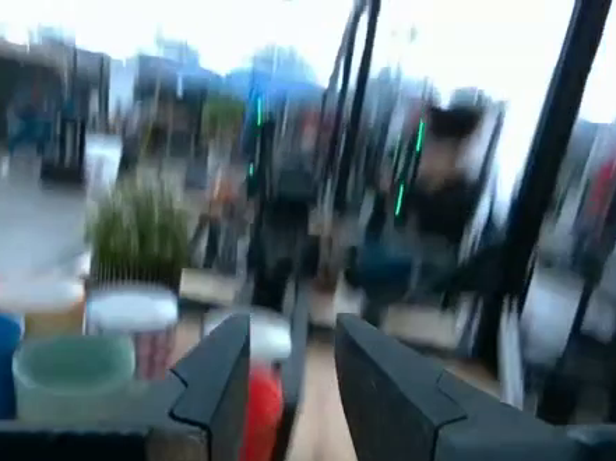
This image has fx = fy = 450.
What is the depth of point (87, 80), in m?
4.00
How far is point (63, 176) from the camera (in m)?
4.36
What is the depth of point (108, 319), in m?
0.39
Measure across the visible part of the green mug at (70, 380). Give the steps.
Actual size ≈ 7.8 cm
Edge pixels: (14, 380), (130, 380)
Apparent size = 130 - 14 = 116 px
